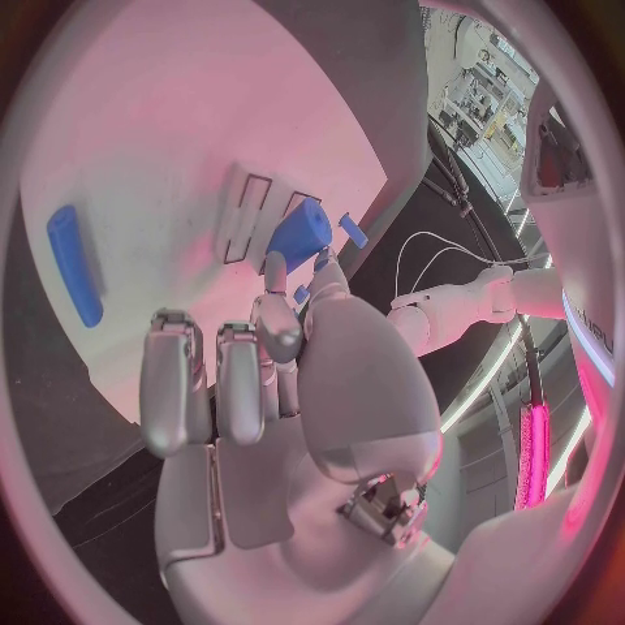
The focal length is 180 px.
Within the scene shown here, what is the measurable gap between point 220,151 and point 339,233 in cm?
22.1

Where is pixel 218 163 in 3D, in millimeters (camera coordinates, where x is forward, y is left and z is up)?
(75, 48, 65)

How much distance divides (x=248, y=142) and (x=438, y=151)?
0.721 meters

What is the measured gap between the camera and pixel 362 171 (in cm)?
18.7

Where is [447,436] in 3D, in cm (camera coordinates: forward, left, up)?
(169.6, -192.6, -137.5)

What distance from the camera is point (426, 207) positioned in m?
0.541

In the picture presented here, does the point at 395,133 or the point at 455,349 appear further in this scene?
the point at 455,349

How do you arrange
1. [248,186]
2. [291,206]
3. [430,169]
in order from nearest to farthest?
1. [248,186]
2. [291,206]
3. [430,169]

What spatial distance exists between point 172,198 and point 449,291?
452 mm

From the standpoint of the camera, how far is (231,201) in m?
0.096

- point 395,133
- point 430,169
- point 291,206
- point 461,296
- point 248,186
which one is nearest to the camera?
point 248,186

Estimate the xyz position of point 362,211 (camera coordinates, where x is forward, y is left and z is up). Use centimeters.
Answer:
(28.0, -9.9, 14.1)

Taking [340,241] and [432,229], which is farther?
[432,229]

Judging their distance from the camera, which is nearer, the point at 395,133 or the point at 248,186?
the point at 248,186

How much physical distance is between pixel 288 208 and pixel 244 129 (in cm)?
5.8

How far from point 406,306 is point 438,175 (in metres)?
0.554

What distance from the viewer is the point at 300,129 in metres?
0.095

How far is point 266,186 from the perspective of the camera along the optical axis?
0.325 ft

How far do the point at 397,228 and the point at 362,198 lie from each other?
48.6 centimetres

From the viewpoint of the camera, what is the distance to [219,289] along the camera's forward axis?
15.0cm

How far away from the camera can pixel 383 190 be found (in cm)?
28.9

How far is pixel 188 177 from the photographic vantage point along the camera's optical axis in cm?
6.8

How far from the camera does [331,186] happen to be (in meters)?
0.167
